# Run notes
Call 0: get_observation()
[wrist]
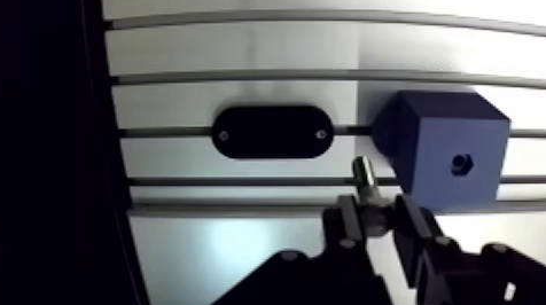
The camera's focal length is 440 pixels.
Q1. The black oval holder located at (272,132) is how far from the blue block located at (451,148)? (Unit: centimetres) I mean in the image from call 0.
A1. 14.5

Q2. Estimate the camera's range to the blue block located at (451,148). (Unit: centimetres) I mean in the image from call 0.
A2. 30.6

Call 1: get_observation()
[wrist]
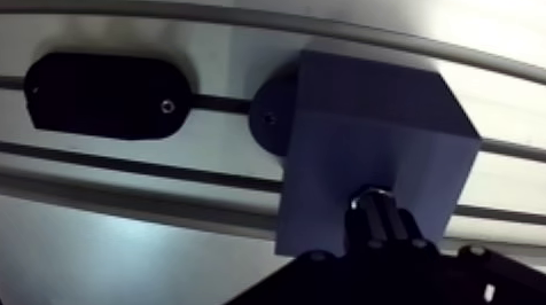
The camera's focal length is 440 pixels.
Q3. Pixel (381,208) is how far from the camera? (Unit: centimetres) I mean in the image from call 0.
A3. 17.2

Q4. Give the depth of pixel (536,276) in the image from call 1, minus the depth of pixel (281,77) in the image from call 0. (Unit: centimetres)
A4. -25.7

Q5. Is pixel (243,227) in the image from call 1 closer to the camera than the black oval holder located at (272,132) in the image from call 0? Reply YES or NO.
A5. YES

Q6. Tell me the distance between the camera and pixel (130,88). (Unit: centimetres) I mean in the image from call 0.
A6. 37.1

